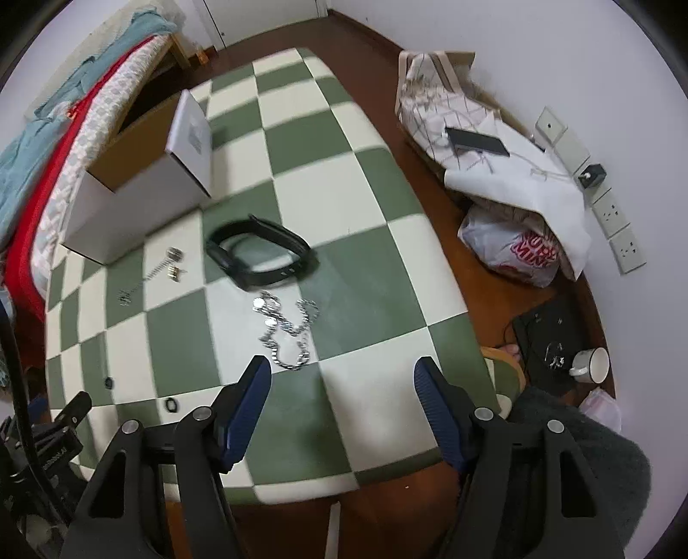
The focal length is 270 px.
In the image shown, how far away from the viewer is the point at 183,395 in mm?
174

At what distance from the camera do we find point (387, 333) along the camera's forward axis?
171 millimetres

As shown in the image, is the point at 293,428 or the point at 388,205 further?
the point at 388,205

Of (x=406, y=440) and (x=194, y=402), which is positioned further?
(x=194, y=402)

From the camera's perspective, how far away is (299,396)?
0.545ft

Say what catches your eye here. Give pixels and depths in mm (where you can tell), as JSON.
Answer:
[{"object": "black case", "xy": [550, 339], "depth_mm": 518}, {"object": "black band", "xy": [262, 254]}, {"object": "mug", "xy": [591, 366]}, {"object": "chunky silver chain", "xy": [285, 331]}, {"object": "phone", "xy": [475, 142], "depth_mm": 482}]

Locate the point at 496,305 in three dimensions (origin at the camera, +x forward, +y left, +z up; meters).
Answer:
(0.582, -0.382, -0.034)

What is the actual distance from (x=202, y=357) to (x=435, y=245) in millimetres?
196

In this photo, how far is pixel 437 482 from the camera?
19.33 inches

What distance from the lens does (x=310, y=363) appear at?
17.1cm

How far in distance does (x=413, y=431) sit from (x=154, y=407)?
0.695 feet

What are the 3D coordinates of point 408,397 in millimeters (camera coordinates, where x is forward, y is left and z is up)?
(159, -43, -68)

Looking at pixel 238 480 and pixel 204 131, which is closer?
pixel 238 480

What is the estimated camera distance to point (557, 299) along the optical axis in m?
0.547

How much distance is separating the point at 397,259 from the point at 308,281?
0.064 m

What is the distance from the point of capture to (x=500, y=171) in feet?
1.455

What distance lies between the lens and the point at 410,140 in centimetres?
62.2

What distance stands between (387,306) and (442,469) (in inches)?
22.37
